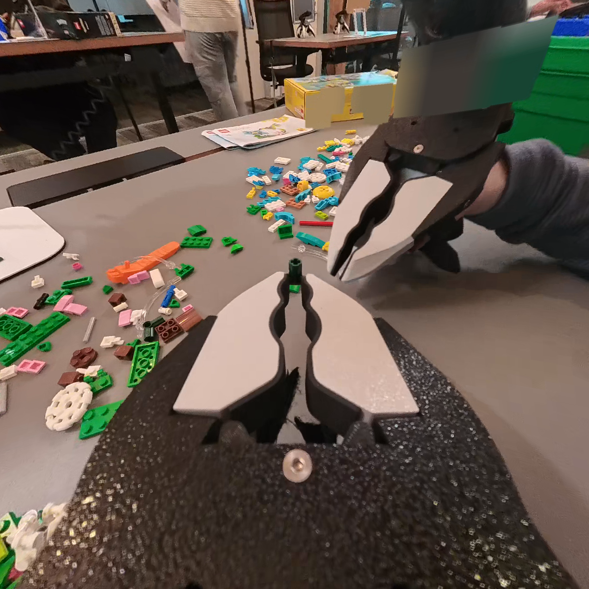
[INFO] measured distance the grey table at pixel (446,350) to the spot at (82,2): 295.8 cm
[INFO] the green wedge plate at pixel (143,353) z-depth: 18.4 cm
[INFO] proximity winner the spot at (139,360) vs the spot at (119,136): the spot at (139,360)
[INFO] the spot at (523,356) vs the spot at (172,422) closest: the spot at (172,422)
